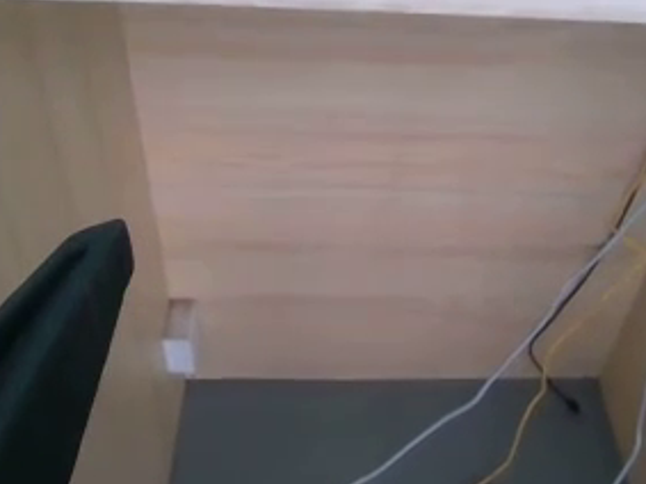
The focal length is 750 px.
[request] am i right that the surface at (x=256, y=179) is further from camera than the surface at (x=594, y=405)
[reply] no
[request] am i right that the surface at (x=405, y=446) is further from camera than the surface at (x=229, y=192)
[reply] yes
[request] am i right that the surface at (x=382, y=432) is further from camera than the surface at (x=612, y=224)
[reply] yes
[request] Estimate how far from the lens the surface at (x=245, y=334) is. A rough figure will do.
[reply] approximately 1.2 metres
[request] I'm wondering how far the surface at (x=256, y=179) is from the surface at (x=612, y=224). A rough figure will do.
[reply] approximately 0.5 metres
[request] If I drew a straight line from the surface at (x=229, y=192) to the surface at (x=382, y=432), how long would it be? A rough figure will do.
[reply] approximately 0.5 metres
